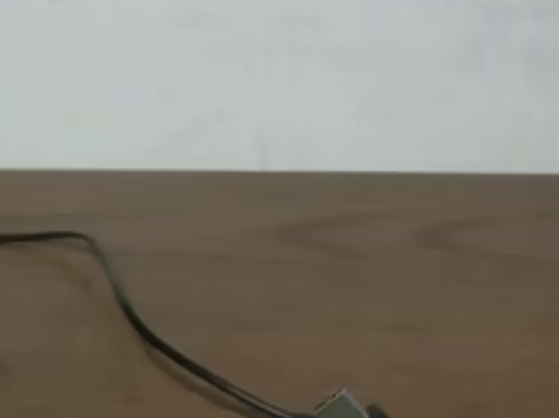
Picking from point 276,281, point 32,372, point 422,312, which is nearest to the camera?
point 32,372

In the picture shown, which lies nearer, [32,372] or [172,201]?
[32,372]

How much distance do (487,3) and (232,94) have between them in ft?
0.60

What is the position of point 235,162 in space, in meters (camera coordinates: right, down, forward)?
(-0.032, -0.033, 0.630)

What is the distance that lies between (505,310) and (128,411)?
0.20 m

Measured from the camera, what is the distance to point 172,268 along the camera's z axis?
1.643 ft

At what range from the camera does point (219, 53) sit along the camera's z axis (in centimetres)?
59.8

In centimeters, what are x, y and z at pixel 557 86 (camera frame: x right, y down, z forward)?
(19.2, -8.3, 58.6)

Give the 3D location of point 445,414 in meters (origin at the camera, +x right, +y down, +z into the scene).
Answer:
(0.075, 0.093, 0.371)

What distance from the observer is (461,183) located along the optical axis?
0.60 metres

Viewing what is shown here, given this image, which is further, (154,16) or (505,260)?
(154,16)

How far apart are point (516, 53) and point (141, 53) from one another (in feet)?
0.84

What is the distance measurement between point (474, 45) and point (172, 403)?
1.091 feet

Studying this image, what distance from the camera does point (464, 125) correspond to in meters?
0.60

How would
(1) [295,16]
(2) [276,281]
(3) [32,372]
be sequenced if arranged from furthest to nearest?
(1) [295,16] → (2) [276,281] → (3) [32,372]

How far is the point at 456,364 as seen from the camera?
0.41m

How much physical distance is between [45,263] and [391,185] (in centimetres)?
24.2

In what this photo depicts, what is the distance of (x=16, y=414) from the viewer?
38.2 centimetres

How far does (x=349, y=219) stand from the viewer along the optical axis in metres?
0.56

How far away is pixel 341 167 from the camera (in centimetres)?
62.5

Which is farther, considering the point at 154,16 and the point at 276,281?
the point at 154,16

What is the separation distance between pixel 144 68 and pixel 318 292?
9.01 inches

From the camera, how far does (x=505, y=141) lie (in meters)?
0.60
